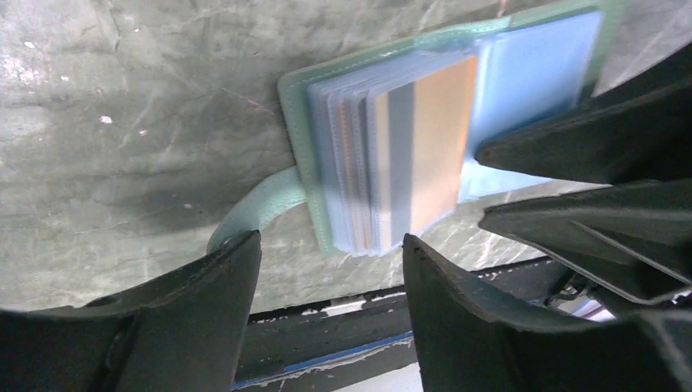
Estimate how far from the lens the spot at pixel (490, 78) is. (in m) 0.157
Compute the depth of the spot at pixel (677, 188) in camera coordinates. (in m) 0.122
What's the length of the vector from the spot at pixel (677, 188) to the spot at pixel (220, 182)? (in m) 0.169
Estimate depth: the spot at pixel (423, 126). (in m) 0.149
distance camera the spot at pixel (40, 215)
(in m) 0.123
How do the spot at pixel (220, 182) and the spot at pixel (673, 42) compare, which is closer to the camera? spot at pixel (220, 182)
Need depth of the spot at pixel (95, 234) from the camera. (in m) 0.136
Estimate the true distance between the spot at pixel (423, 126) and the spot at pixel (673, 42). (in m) 0.202
